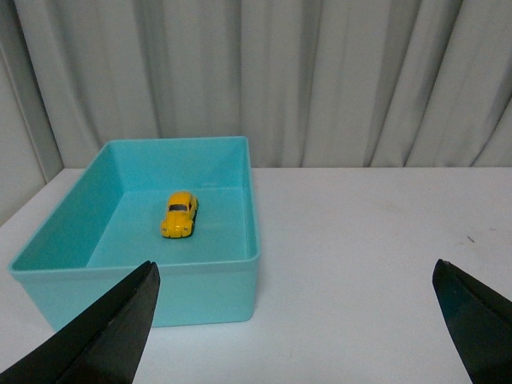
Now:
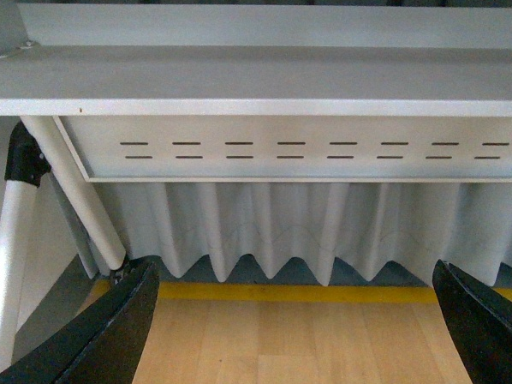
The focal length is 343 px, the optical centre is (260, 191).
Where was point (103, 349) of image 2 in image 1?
on the gripper
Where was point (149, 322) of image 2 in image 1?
on the gripper
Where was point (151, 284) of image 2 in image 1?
on the gripper
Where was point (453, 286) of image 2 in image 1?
on the gripper
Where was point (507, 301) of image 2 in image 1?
on the gripper
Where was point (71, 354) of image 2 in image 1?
on the gripper
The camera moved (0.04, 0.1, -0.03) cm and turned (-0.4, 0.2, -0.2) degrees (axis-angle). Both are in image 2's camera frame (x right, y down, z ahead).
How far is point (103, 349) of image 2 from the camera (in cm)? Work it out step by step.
In image 1: it moves with the camera, so can't triangulate
Depth by eye ~ 7.2 cm
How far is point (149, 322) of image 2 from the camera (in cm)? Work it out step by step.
In image 1: it moves with the camera, so can't triangulate
Depth by eye ~ 9.4 cm
